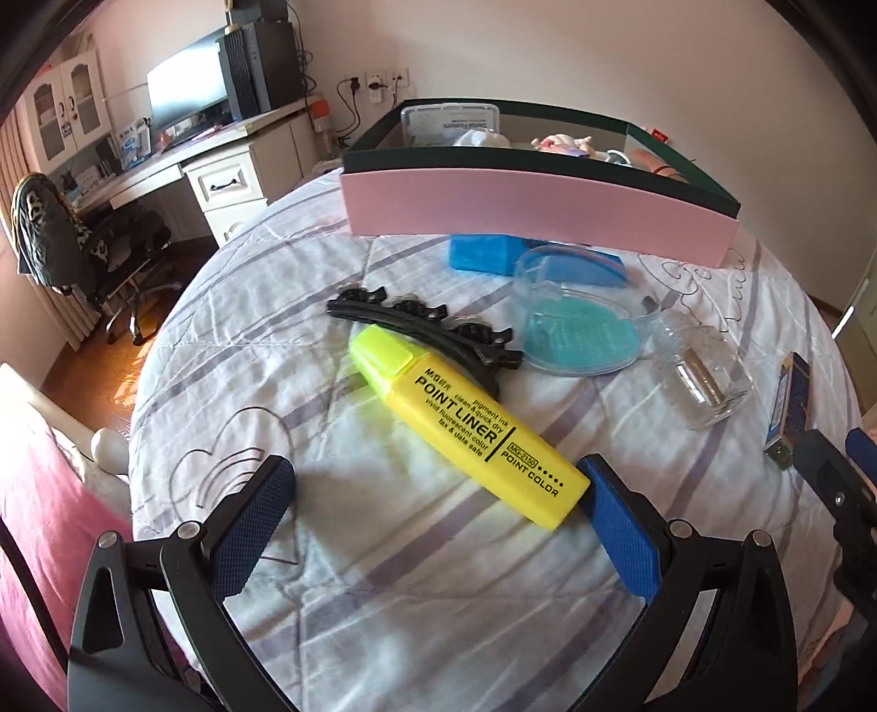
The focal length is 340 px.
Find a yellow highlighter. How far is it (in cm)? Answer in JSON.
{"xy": [445, 409], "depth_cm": 10.8}
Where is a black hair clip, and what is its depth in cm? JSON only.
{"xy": [470, 344], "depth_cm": 13.2}
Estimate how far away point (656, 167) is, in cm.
20.0
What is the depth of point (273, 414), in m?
0.125
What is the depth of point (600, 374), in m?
0.131
